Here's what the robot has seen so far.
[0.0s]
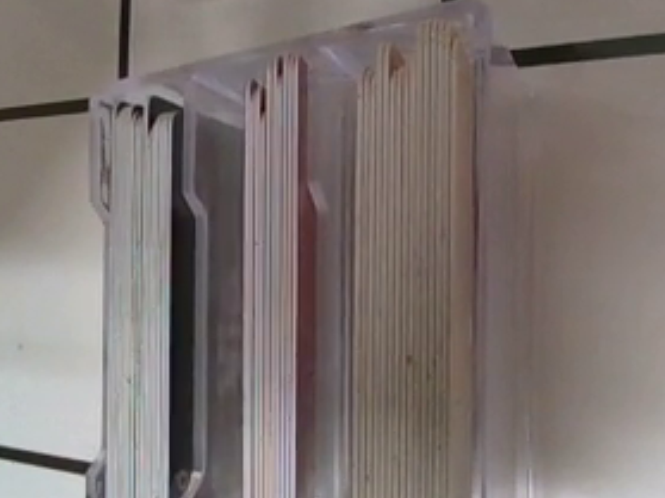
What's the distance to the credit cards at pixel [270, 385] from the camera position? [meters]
0.150 m
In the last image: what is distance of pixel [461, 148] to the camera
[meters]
0.131 m
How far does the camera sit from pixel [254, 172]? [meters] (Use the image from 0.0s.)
0.152 m
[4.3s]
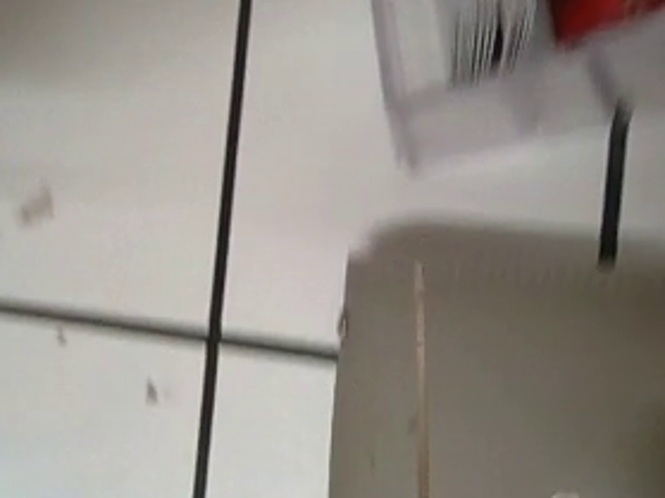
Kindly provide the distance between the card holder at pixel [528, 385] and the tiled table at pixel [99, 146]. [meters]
0.139 m
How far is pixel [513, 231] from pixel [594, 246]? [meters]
0.019 m
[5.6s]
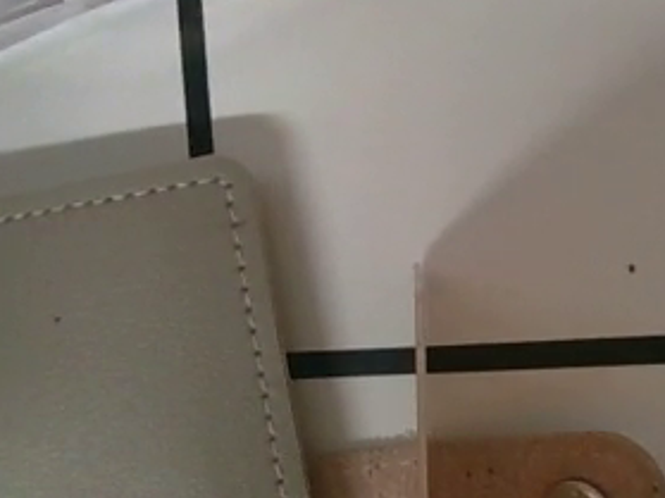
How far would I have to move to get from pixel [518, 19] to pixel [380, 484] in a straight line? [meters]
0.069 m
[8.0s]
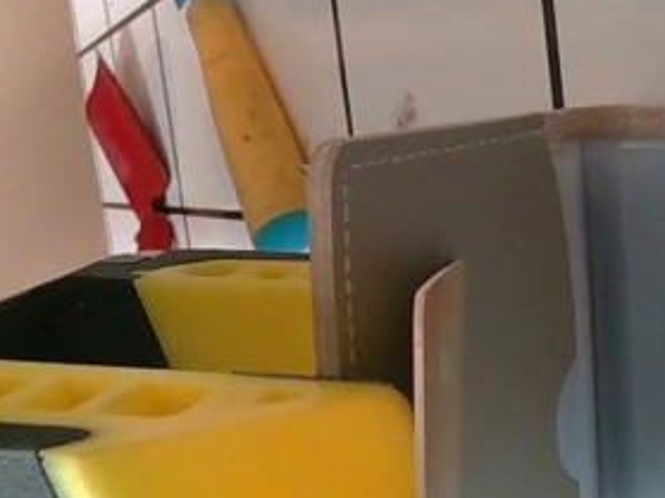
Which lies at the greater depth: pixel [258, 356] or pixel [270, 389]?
Pixel [258, 356]
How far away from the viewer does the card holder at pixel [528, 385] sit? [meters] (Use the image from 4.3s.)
0.206 m
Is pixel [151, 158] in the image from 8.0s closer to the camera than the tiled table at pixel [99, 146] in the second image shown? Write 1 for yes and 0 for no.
0
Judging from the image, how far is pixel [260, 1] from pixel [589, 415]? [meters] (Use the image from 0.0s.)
0.126 m
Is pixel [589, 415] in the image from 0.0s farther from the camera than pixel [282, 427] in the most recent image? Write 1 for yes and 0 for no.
1
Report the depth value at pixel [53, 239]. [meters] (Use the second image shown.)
0.275 m
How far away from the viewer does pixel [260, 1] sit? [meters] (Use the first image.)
0.232 m
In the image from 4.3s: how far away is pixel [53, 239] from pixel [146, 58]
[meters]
0.058 m
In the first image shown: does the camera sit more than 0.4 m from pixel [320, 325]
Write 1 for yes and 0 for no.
0
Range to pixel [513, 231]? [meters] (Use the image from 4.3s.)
0.212 m
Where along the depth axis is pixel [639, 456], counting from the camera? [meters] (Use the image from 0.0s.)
0.174 m
